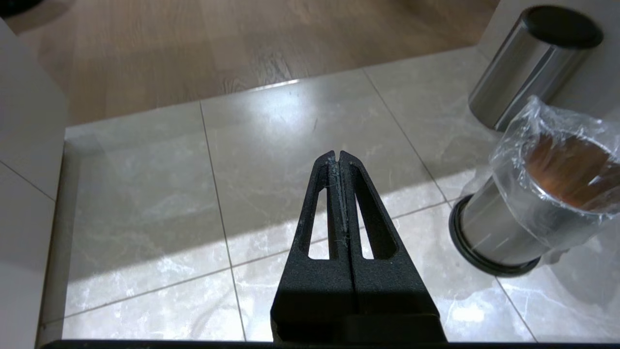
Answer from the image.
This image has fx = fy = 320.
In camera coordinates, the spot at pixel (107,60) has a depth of 124 centimeters.
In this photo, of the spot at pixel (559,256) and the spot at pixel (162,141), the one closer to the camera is the spot at pixel (559,256).
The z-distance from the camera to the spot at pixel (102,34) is 135 centimeters.
